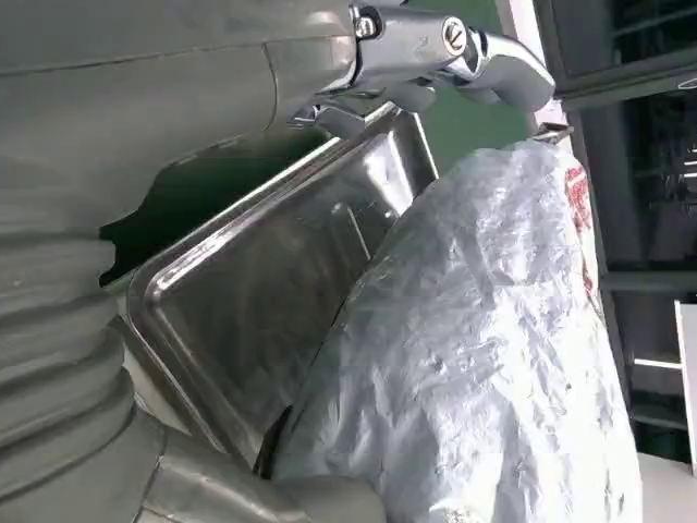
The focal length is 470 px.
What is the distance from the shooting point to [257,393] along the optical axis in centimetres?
23.6

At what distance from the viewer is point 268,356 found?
242 millimetres

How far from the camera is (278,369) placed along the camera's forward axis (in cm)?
24.8

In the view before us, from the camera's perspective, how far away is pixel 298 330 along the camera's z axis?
0.260 metres

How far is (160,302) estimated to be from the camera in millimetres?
196

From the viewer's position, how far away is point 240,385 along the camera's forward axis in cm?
22.7

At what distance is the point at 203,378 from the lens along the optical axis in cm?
21.1

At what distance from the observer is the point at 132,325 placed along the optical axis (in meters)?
0.186
